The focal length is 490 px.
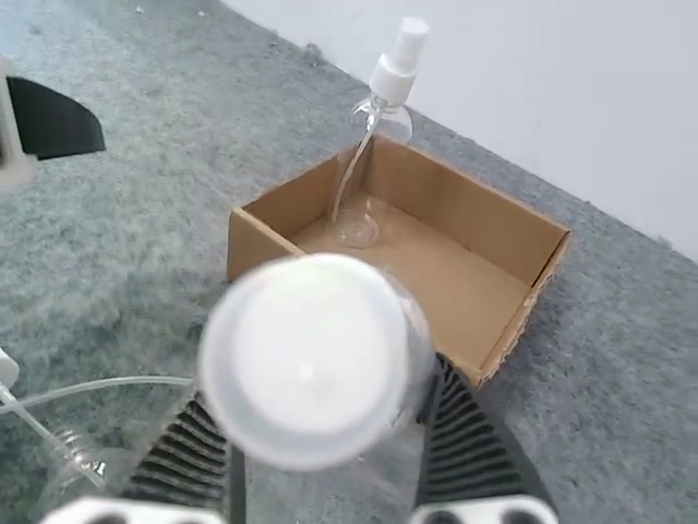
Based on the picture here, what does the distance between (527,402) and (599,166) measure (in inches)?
10.14

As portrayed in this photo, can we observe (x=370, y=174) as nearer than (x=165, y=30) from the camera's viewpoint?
Yes

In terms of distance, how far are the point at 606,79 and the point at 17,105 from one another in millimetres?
414

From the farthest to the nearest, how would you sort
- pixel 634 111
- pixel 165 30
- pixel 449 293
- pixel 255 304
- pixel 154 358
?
pixel 165 30 → pixel 634 111 → pixel 449 293 → pixel 154 358 → pixel 255 304

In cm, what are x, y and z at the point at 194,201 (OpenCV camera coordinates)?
(-11.3, -4.3, 33.8)

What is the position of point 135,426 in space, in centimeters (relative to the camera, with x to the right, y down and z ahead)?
(-10.2, 7.4, 22.5)

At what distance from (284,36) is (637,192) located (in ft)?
1.315

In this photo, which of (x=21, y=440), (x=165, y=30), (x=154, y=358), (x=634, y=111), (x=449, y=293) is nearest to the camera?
(x=21, y=440)

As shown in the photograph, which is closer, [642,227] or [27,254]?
[27,254]

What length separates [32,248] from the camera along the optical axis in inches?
11.16

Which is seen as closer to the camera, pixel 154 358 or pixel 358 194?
pixel 154 358

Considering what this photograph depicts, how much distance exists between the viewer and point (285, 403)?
7.7cm

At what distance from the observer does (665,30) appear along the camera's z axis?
36.7cm

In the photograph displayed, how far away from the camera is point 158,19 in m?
0.528

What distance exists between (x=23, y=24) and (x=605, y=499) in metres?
0.605

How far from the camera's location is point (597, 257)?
0.399 metres

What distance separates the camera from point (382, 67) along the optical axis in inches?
11.02

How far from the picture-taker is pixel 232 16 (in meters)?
0.569

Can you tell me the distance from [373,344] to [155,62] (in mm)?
474

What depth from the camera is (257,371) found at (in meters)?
0.079

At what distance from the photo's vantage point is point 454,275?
1.119ft

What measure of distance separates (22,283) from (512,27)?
412mm

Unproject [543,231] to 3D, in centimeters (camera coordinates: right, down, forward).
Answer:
(12.7, -2.2, 34.0)
